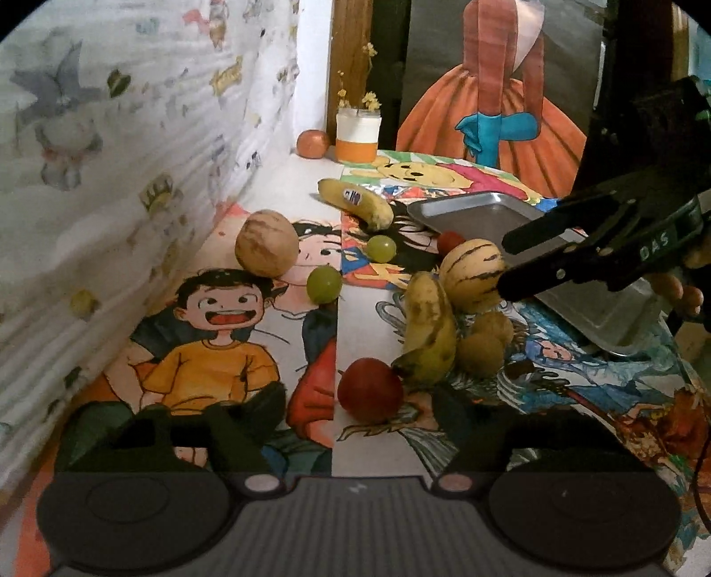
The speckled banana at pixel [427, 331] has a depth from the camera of 6.9 inches.
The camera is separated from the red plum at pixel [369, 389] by 5.8 inches.
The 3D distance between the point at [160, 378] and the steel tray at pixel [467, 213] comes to 15.3 inches.
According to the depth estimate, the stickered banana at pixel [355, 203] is 13.9 inches from the camera.
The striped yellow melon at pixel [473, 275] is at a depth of 8.3 inches.
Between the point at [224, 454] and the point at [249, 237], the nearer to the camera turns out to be the point at [224, 454].
